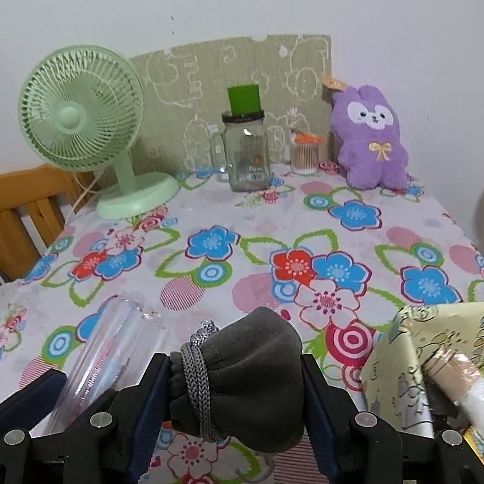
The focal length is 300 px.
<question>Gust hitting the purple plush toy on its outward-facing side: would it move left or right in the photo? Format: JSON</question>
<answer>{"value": "left"}</answer>
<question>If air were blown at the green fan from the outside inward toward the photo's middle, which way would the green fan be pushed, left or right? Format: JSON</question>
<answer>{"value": "right"}</answer>
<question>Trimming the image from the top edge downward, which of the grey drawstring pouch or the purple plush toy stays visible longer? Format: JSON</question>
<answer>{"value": "the grey drawstring pouch"}</answer>
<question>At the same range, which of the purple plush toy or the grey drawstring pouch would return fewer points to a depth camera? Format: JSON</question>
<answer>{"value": "the grey drawstring pouch"}</answer>
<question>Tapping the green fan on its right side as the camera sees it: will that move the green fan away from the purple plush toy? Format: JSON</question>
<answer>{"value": "yes"}</answer>
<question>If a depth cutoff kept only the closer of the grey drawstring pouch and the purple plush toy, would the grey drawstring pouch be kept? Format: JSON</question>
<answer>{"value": "yes"}</answer>
